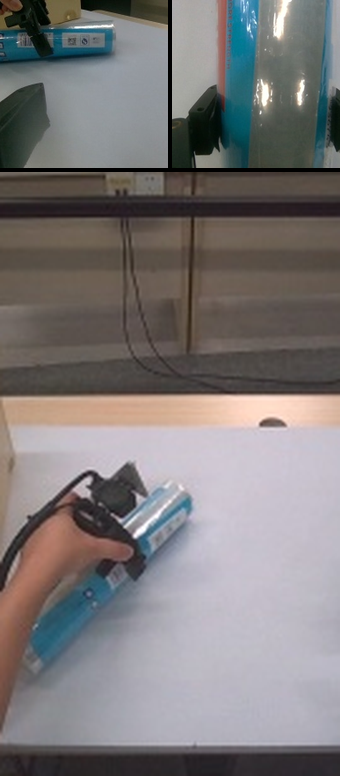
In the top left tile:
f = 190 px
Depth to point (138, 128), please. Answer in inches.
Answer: Around 8.1 in.
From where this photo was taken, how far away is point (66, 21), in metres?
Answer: 0.572 m from the camera.
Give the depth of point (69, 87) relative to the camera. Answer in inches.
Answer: Roughly 11.5 in from the viewpoint.
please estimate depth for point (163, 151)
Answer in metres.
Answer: Depth: 0.178 m.
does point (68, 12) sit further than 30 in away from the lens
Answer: no
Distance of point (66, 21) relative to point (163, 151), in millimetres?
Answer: About 484 mm, straight-line.
